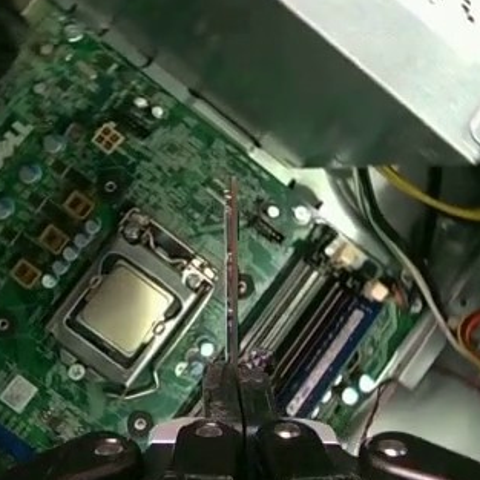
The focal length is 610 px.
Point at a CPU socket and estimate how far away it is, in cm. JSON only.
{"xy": [144, 289], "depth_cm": 26.6}
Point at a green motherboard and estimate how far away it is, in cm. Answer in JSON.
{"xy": [32, 304], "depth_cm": 26.5}
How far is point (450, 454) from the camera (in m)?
0.098
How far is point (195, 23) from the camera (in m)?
0.195
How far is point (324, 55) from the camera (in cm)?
14.9
